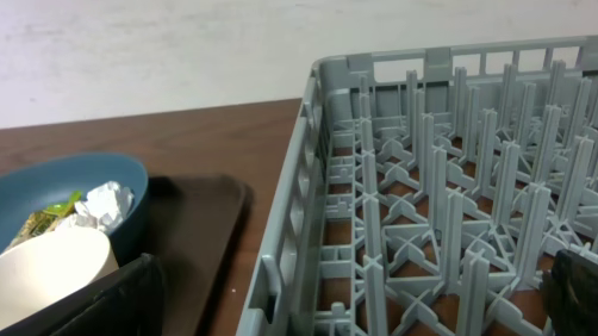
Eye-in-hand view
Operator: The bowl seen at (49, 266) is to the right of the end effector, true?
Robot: no
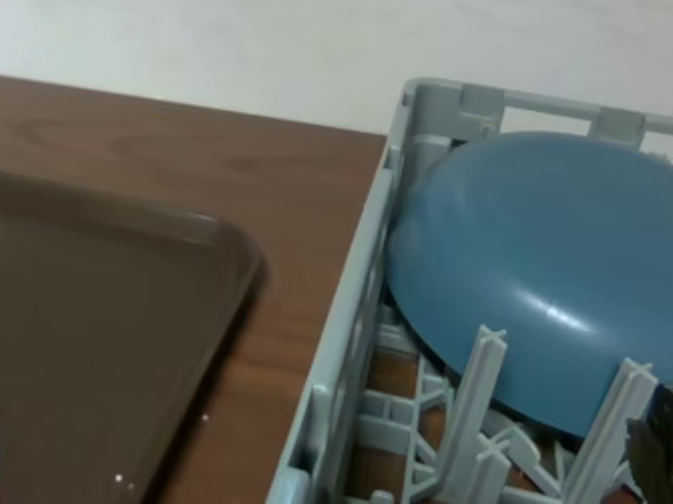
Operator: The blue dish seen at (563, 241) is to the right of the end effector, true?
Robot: yes
